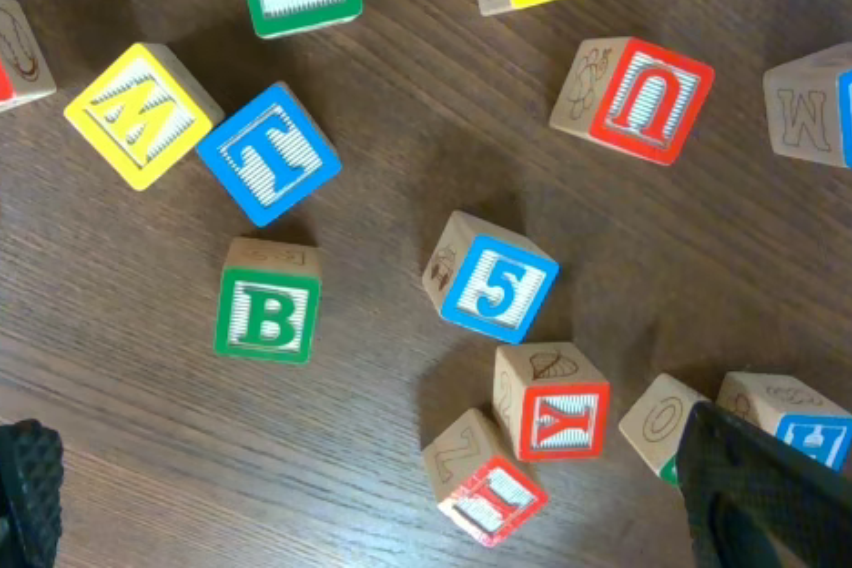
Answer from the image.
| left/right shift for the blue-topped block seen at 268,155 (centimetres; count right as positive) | -2.3 |
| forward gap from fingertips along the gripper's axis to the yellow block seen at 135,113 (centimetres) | 9.1 |
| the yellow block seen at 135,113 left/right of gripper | left |
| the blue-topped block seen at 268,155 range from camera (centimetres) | 16.9 |
